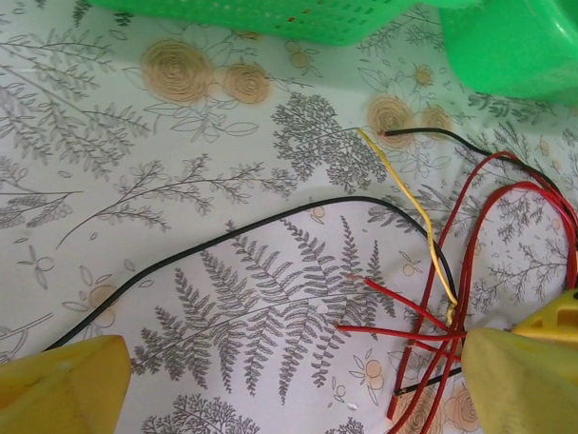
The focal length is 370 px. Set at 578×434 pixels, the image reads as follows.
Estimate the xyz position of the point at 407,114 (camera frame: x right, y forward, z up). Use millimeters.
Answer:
(86, 270, 75)

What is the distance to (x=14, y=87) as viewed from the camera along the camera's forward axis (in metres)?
0.18

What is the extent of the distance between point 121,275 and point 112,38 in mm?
130

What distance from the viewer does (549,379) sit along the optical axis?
0.07m

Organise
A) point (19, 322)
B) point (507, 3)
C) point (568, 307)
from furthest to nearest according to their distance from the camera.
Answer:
point (507, 3) → point (568, 307) → point (19, 322)

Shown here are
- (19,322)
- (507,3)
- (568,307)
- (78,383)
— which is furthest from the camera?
(507,3)

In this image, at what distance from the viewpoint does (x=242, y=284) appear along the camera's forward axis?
7.99 inches

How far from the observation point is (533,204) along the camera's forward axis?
0.30m

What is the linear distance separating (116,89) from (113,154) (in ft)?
0.12

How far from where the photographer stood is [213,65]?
221 millimetres

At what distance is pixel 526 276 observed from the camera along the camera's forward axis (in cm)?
28.3

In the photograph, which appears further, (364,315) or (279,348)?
(364,315)

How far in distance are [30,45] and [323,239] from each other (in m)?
0.19

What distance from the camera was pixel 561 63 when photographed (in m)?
0.23

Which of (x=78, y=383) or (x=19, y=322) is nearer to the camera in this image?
(x=78, y=383)

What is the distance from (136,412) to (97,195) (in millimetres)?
106

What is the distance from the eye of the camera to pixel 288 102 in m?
0.23

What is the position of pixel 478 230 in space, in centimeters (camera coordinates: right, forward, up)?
(13.7, 26.7, -1.0)

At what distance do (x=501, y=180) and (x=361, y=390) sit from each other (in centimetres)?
19.8

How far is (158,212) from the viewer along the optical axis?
0.636 feet

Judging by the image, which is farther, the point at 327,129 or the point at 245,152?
the point at 327,129

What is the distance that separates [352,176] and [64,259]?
169mm

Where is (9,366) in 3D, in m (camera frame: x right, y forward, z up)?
(-0.057, 0.075, -0.031)
